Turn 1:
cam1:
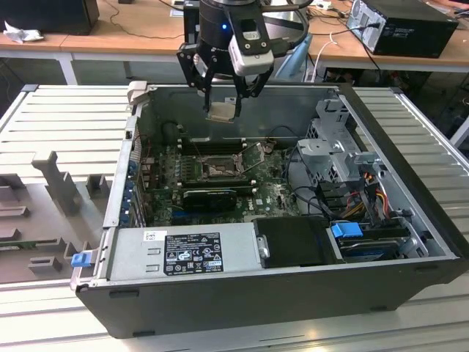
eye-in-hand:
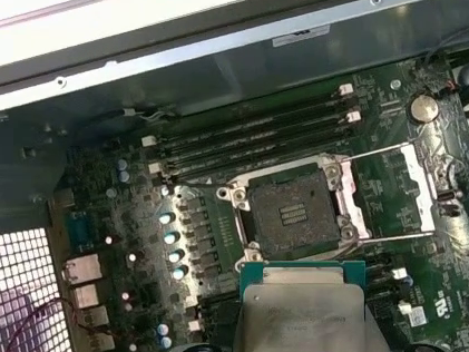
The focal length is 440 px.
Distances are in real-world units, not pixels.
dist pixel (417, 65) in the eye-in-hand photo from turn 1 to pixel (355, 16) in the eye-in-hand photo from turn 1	16.4 centimetres.
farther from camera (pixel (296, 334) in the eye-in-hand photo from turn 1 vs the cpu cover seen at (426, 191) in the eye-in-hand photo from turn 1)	The cpu cover seen at (426, 191) in the eye-in-hand photo from turn 1.
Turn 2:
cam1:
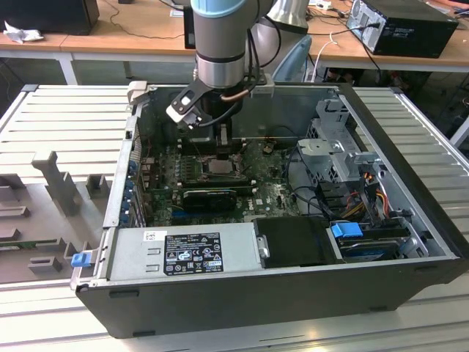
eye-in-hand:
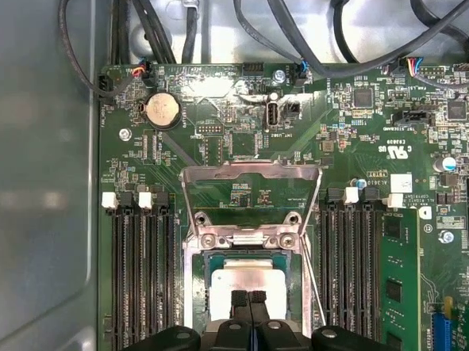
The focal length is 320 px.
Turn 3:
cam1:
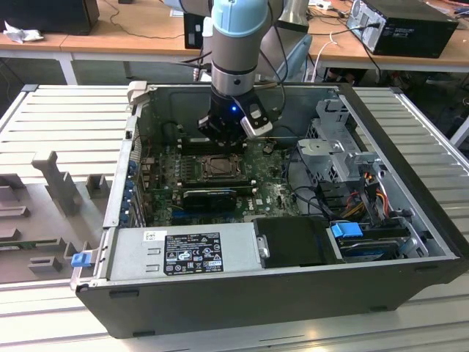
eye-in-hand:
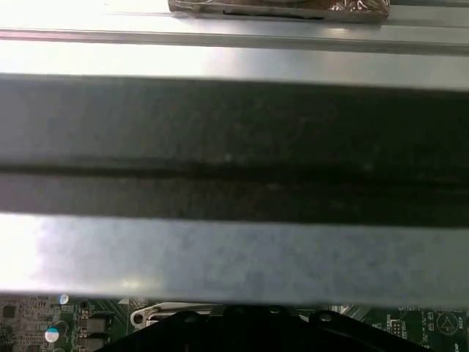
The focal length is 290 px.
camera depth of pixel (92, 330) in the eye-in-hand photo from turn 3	15.9 centimetres.
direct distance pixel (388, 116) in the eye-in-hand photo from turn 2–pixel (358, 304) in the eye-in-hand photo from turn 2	11.6 centimetres.
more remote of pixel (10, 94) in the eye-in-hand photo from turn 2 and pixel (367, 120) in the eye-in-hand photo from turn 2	Pixel (367, 120) in the eye-in-hand photo from turn 2.
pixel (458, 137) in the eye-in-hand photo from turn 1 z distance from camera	31.3 centimetres.
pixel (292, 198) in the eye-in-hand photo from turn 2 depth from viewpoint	19.1 centimetres.
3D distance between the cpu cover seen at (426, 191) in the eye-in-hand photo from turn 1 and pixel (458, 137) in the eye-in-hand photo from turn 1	4.8 centimetres.
